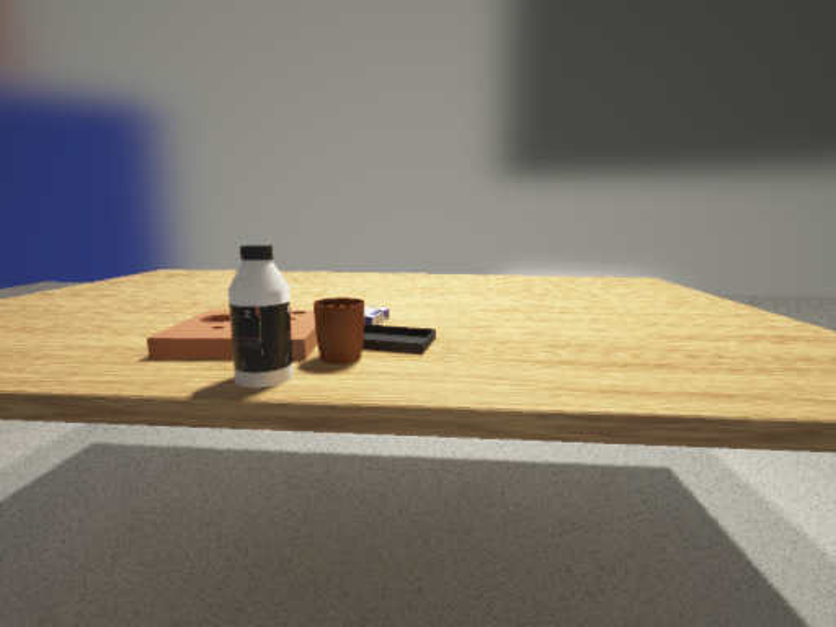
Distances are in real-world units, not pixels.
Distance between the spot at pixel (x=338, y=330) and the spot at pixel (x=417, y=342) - 13.3 cm
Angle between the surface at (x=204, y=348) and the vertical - 0 deg
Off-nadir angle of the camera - 78 deg
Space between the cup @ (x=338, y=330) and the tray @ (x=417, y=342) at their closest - 1.2 cm
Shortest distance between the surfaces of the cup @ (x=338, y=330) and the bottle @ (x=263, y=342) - 3.8 cm
